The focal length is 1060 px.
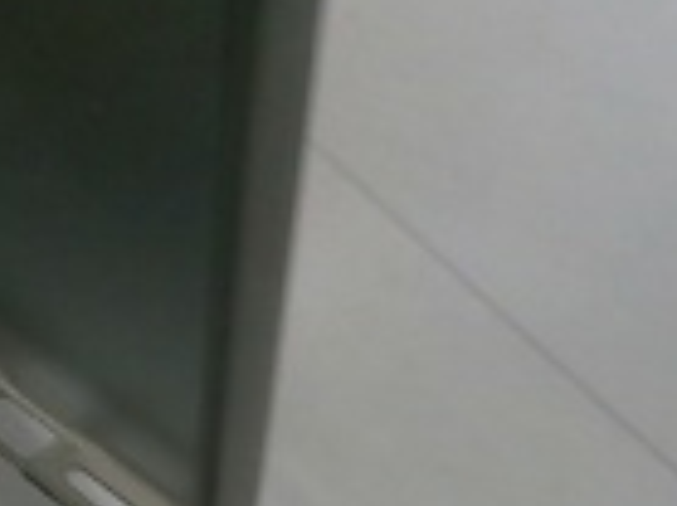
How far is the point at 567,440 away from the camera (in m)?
0.21

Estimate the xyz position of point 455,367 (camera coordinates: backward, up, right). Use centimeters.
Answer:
(-21.8, -2.2, 2.2)

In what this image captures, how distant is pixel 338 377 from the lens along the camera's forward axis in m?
0.22

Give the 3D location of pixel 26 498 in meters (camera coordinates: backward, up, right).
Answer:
(-0.210, -0.050, -0.064)

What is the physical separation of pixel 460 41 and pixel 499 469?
0.11 m

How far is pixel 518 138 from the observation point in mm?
247

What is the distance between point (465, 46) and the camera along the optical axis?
26.3 cm

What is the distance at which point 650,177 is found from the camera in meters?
0.24

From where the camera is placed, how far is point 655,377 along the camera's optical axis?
8.40 inches

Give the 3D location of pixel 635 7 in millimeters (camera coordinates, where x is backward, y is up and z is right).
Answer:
(-264, 59, 69)

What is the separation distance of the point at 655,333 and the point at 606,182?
37 millimetres

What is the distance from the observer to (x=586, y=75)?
0.834 ft

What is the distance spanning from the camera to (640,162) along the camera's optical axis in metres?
0.24

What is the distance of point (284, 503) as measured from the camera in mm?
206

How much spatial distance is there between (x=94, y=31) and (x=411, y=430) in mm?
131
